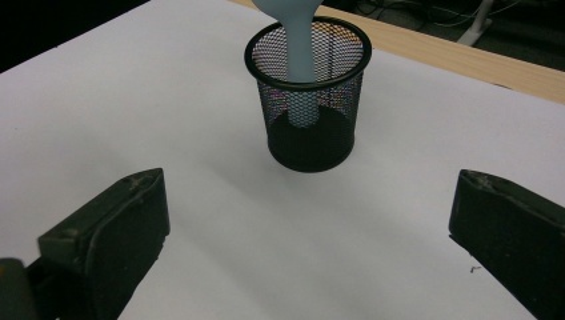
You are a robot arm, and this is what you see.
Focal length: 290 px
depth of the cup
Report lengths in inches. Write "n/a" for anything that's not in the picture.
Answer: 8.7 inches or so.
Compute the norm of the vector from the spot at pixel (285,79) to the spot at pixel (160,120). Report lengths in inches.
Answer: Roughly 6.1 inches in a straight line.
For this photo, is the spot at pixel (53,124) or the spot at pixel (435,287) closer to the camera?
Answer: Should be the spot at pixel (435,287).
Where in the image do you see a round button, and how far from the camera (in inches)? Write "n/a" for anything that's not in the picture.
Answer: n/a
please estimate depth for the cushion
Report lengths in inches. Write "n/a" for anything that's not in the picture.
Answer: n/a
